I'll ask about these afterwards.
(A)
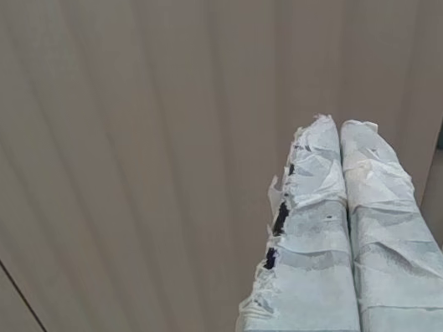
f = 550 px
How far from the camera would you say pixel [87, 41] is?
14.6 inches
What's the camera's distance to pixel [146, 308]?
24.3 inches
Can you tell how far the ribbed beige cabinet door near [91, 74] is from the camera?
15.3 inches
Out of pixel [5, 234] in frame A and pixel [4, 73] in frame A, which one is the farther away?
pixel [5, 234] in frame A
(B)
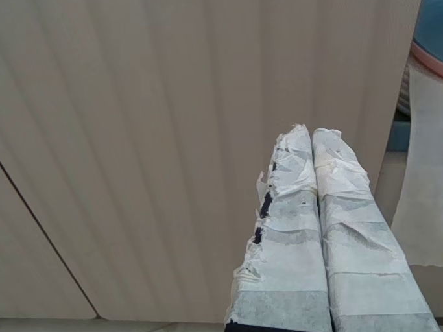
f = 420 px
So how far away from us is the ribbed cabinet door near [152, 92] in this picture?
15.1 inches
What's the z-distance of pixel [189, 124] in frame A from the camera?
16.2 inches
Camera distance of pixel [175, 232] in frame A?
20.1 inches
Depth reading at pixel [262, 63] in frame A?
14.4 inches
